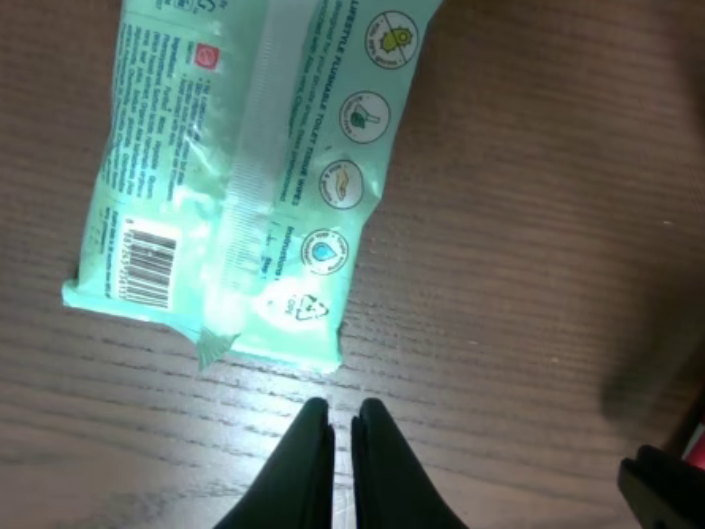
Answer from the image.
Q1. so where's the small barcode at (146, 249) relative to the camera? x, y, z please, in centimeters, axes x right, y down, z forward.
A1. [-5.2, 0.1, 13.8]

